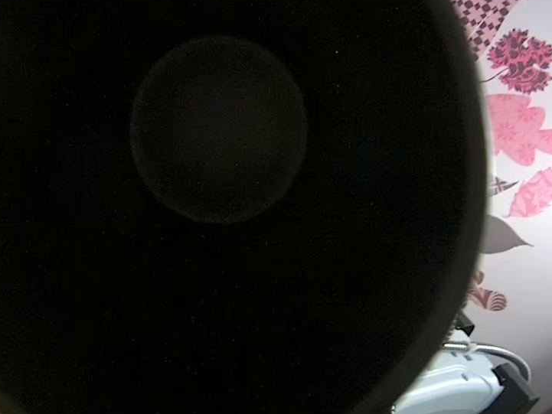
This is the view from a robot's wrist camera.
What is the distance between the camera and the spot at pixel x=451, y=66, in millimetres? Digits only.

73

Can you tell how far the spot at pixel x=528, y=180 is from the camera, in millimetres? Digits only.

801

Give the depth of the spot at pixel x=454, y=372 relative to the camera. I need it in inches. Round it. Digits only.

17

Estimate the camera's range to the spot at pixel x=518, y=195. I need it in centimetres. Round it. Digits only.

80

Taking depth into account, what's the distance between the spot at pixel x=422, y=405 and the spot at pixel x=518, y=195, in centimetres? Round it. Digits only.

47

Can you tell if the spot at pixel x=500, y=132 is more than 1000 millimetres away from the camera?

no

